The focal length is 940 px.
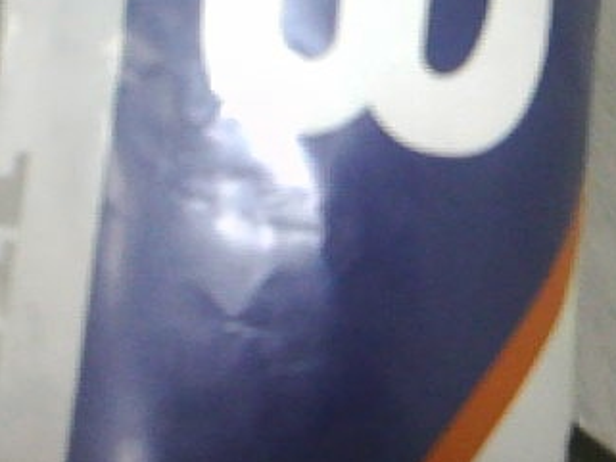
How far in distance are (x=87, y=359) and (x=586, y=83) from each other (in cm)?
4.7

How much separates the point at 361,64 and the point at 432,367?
0.024 meters

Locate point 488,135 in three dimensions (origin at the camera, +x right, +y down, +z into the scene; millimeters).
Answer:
(14, -8, 76)

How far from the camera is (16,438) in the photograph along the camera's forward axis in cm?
7.2

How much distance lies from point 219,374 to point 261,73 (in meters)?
0.023

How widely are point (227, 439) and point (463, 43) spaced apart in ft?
0.116

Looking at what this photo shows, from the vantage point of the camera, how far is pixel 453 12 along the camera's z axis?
7.5 centimetres

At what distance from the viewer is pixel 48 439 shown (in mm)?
71

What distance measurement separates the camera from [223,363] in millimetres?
70

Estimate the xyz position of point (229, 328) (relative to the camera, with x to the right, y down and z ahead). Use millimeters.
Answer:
(-6, 7, 71)

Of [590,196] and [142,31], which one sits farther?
[590,196]

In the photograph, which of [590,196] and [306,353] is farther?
[590,196]

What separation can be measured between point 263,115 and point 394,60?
0.011 metres

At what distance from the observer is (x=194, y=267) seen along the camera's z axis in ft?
0.232

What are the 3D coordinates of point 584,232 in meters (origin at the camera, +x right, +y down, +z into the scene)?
(0.084, 0.000, 0.304)

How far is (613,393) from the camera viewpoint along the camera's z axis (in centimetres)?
28.7

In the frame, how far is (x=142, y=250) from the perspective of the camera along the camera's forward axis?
0.071 meters

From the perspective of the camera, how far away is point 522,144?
7.7 centimetres

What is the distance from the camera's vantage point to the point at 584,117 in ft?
0.275
